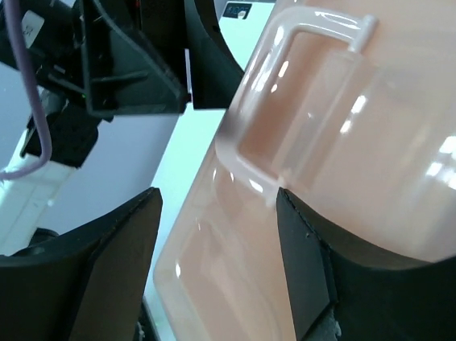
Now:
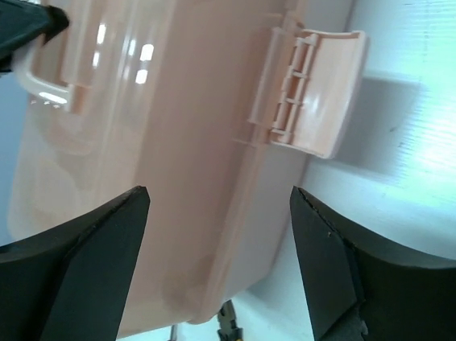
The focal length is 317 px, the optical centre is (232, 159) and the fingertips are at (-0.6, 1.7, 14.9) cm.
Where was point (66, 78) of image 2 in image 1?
[277, 169]
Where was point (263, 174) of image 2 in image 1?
out of view
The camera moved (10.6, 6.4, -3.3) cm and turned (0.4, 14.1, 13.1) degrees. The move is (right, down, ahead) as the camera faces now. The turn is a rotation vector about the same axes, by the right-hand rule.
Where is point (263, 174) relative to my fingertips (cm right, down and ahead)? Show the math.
Match in image 1: out of view, so can't triangulate
Depth by eye ~ 26.2 cm
Right of the camera = (x - centre x) * depth / focal length = (263 - 232) * 26.2 / 317 = 2.6 cm
Down from the camera = (y - centre y) * depth / focal length = (174 - 159) * 26.2 / 317 = 1.2 cm
From the fingertips = (right, down, depth) - fingertips = (2.6, 1.2, 26.2) - (-0.6, 1.7, 14.9) = (3.2, -0.5, 11.3) cm
Would closing now pinch that exact spot? no
